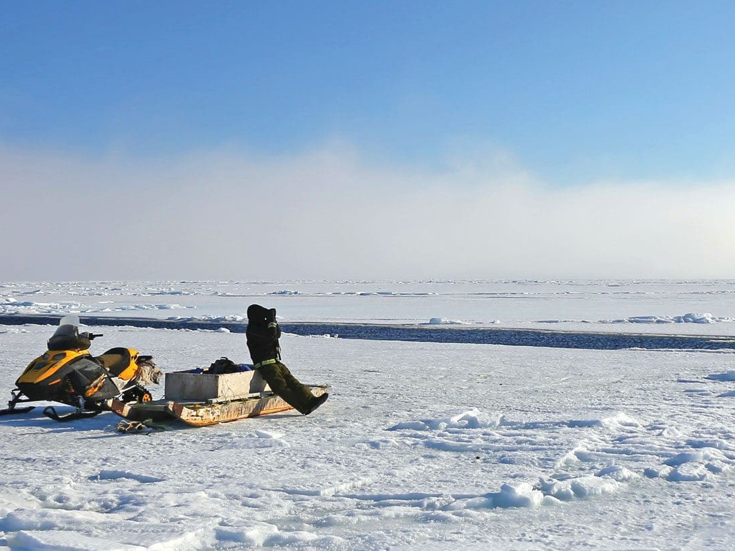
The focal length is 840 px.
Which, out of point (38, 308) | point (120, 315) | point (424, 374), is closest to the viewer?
point (424, 374)

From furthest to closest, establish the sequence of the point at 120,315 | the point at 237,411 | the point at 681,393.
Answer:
the point at 120,315
the point at 681,393
the point at 237,411

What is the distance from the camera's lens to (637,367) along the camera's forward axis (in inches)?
572

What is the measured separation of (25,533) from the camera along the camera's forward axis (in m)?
4.55

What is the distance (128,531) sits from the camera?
15.7 feet

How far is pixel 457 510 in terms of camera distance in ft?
17.3

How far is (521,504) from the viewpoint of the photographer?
17.8 feet

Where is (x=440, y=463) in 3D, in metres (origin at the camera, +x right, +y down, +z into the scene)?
(0.58, 1.50, 6.69)

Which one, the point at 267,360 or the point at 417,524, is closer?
the point at 417,524

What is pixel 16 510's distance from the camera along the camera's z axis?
5.11m

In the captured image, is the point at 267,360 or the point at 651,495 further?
the point at 267,360

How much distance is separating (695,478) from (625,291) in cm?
6958

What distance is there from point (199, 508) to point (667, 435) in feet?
14.8

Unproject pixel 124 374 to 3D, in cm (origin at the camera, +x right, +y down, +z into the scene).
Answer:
(-287, 117, 996)

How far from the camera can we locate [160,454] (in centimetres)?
717

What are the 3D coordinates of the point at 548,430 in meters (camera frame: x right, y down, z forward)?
(1.74, 1.49, 8.07)

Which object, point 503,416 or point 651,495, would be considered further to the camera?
point 503,416

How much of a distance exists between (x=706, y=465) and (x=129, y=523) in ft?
14.0

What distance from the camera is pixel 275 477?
6183 mm

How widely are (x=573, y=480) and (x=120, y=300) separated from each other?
57.0 m

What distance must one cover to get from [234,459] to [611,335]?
1828 centimetres

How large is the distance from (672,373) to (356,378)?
5113 mm

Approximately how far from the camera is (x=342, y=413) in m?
9.42
